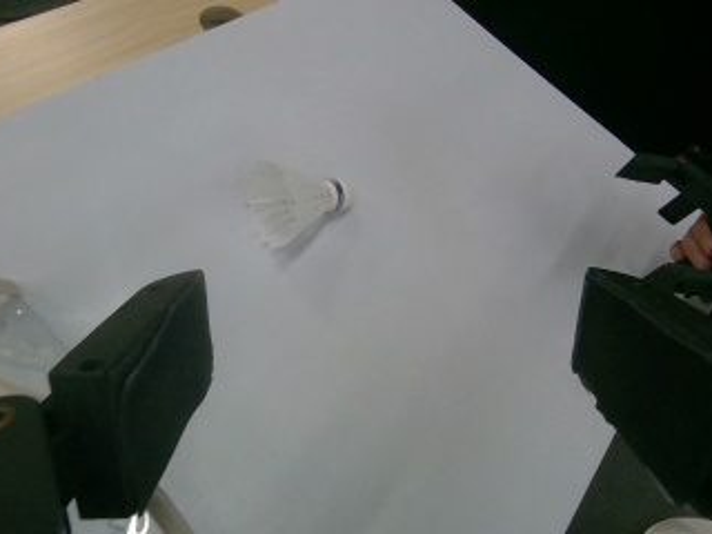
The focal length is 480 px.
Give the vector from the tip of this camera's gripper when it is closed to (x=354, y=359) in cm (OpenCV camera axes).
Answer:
(-0.8, 5.9, 23.7)

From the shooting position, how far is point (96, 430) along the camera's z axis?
0.206 ft

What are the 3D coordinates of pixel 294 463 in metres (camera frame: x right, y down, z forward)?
(-0.039, 0.126, 0.308)

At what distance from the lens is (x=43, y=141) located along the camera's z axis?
1.145 ft

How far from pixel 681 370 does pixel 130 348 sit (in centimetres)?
8.1

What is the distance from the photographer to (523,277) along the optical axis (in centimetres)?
43.1

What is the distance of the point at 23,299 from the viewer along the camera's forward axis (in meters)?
0.301

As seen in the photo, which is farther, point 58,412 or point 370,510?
point 370,510

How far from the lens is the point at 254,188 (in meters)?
0.377

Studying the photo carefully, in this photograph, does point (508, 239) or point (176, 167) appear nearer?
point (176, 167)

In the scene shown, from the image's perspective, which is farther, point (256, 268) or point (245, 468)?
point (256, 268)

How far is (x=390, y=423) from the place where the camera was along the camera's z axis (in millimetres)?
338

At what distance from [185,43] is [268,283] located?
9.51 inches

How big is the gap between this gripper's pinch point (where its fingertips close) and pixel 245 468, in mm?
231

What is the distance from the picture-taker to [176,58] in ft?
1.369

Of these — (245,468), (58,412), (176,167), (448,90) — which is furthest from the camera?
(448,90)

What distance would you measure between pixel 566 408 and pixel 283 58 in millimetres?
396

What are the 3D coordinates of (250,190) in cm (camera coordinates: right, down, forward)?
(-8.4, -6.1, 38.3)

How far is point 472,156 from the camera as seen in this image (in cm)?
47.6

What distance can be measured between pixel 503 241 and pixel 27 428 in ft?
1.385

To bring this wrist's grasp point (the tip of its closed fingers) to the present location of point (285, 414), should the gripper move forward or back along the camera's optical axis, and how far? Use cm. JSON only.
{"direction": "forward", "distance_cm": 20.5}

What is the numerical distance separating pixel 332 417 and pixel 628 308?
269mm

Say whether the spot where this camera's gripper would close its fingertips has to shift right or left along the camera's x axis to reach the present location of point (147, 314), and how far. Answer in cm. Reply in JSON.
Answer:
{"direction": "left", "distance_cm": 4.1}

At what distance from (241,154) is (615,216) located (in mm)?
376

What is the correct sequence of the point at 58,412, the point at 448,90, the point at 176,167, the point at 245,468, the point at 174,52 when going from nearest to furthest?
the point at 58,412 < the point at 245,468 < the point at 176,167 < the point at 174,52 < the point at 448,90

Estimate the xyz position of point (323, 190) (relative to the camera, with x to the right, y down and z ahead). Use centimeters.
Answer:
(-2.5, -5.8, 36.6)

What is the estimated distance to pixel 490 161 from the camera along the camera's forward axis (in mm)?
480
